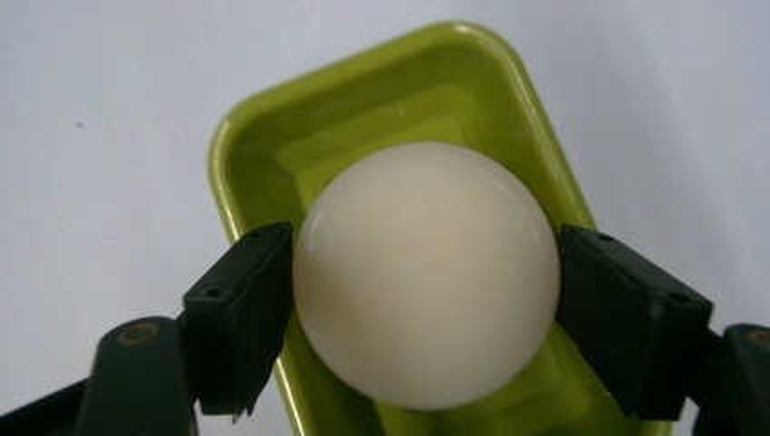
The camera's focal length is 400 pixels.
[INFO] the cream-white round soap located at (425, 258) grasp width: 5 cm
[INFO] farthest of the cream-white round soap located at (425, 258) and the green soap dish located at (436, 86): The green soap dish
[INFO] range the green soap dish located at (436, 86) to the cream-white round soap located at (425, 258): 7 cm
